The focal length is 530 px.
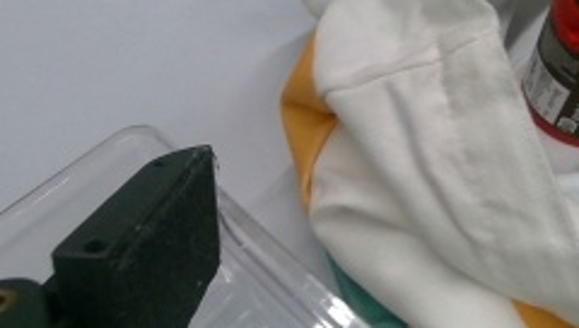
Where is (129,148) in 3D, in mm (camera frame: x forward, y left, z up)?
(276, 79, 8)

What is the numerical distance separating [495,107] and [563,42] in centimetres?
7.4

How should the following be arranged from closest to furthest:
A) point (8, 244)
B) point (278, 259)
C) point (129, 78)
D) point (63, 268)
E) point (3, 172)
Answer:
point (63, 268) → point (278, 259) → point (8, 244) → point (3, 172) → point (129, 78)

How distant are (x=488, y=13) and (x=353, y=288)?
11.7 centimetres

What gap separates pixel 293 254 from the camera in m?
0.234

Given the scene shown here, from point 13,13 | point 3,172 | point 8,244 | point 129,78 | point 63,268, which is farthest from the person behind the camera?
point 13,13

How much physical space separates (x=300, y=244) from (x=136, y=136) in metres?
0.106

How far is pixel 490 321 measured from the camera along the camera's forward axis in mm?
176

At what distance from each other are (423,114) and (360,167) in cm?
3.7

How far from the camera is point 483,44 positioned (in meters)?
0.168

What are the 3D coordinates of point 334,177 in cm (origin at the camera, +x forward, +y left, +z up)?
(20.9, -1.8, -0.5)

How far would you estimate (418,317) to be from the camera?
0.592ft

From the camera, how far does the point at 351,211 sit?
0.199m

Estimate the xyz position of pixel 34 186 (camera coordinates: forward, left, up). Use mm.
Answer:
(269, 120, -11)

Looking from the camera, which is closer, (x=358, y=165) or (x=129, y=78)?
(x=358, y=165)

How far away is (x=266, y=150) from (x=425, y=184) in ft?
0.346

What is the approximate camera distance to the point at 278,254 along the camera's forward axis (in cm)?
23.5

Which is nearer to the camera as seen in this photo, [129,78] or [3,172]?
[3,172]

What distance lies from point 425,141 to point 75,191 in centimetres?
17.4

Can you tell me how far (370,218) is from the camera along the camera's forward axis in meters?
0.196

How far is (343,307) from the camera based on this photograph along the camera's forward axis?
0.709 ft

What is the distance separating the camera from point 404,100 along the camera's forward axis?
0.179m

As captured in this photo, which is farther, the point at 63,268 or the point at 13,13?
the point at 13,13
